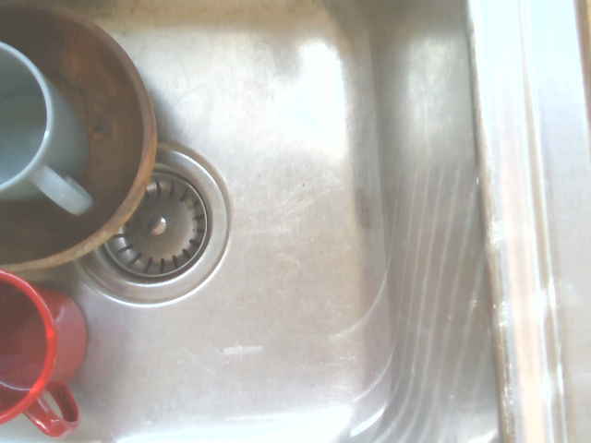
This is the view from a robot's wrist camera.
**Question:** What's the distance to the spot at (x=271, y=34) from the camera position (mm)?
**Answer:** 373 millimeters

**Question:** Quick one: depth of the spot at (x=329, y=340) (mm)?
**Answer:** 364 millimeters

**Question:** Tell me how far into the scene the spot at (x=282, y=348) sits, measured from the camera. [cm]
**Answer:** 36.3 centimeters

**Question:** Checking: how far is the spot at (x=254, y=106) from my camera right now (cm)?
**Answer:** 37.2 centimeters

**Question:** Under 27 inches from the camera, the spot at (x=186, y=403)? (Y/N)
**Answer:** Y

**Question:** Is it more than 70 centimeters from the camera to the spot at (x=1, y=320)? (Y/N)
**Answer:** N

